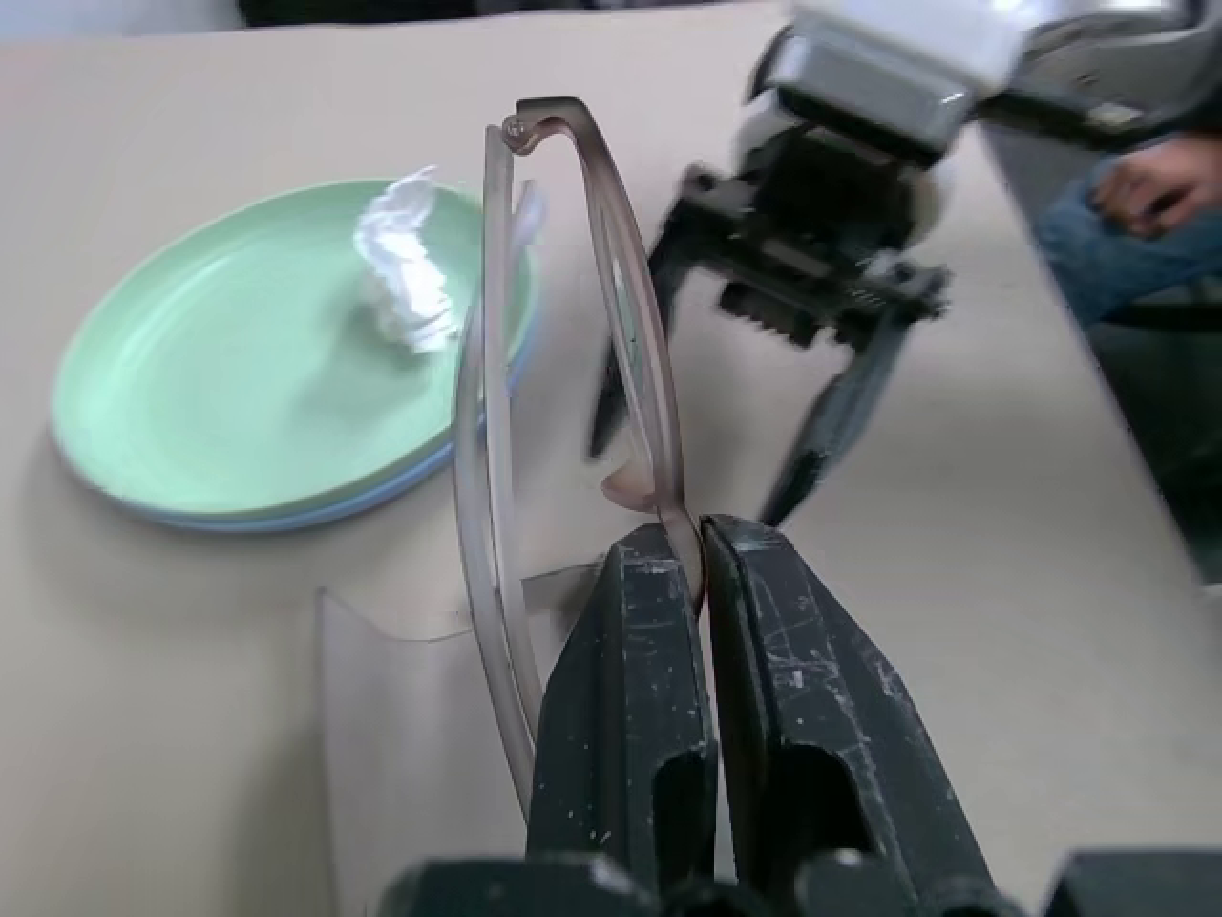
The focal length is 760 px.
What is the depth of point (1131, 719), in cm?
22.8
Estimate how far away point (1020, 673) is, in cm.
23.7
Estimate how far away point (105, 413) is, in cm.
29.2
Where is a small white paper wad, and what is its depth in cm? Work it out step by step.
Position in the image: (405, 270)
Opposite edges: (391, 184), (417, 354)
Size in pixels = √((417 − 391)² + (354 − 184)²) = 172 px
Actual size ≈ 6.6 cm
Depth = focal length × actual size ÷ size in pixels = 760 × 6.6 ÷ 172 = 29.2 cm
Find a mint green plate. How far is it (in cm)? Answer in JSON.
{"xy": [210, 383], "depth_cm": 31.6}
